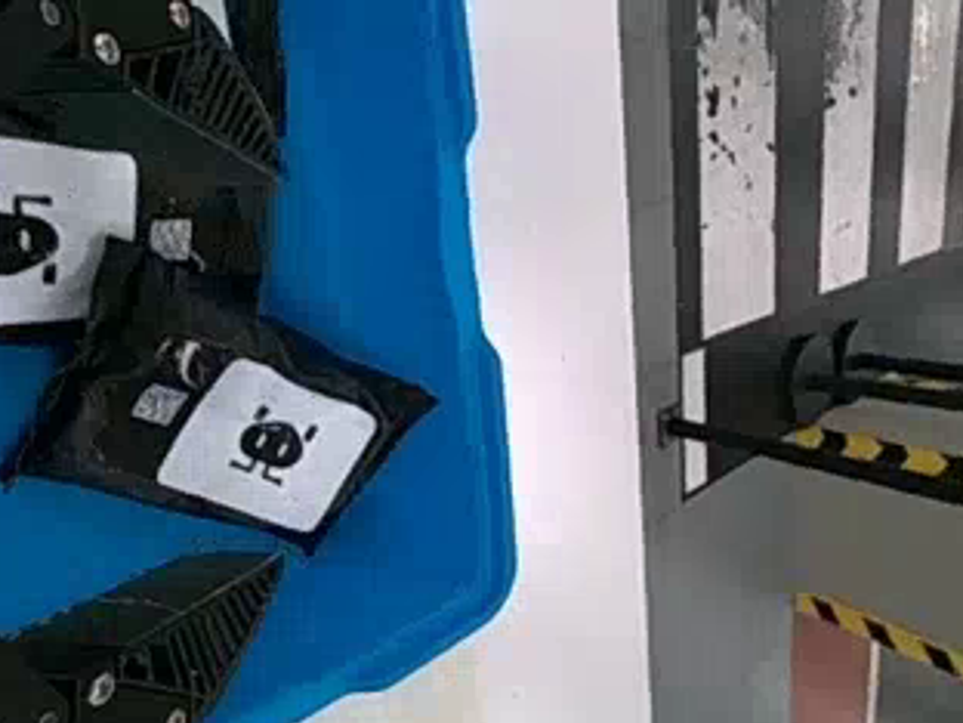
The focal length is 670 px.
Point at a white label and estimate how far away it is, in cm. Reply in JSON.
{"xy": [273, 440], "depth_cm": 25.8}
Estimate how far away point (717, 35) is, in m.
1.747
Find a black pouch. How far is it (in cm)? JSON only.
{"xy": [208, 418], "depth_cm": 24.1}
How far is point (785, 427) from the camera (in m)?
2.315
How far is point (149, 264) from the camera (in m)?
0.211
